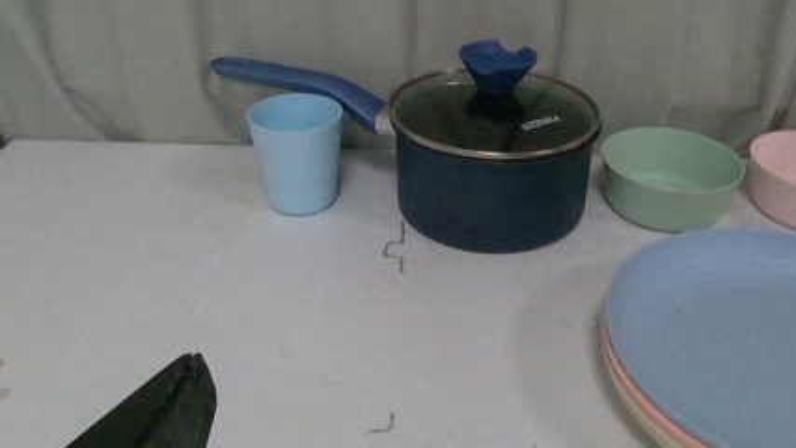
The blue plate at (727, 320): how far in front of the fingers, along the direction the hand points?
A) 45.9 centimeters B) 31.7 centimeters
B)
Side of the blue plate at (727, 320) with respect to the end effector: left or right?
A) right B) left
A)
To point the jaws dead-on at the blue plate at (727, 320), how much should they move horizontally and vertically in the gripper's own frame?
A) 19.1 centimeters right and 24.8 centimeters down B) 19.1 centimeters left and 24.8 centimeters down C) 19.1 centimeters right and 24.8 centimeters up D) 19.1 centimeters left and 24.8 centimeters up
A)
